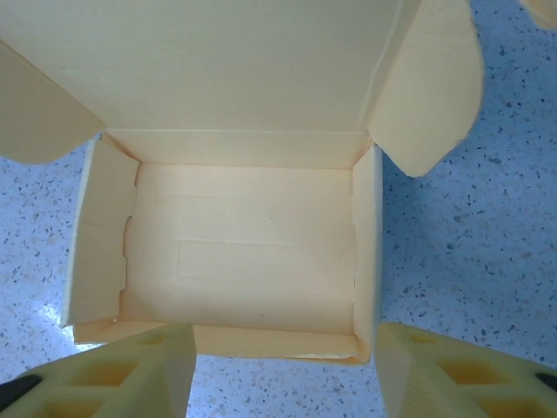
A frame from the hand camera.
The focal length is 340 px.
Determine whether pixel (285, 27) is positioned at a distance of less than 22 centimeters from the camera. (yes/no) Yes.
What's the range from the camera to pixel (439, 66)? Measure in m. 0.100 meters.
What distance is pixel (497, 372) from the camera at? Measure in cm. 6.5 centimeters.
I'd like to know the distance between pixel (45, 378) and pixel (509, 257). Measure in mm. 224 millimeters.
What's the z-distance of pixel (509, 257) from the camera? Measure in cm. 19.8 centimeters.
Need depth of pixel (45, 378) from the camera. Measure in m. 0.063 meters.
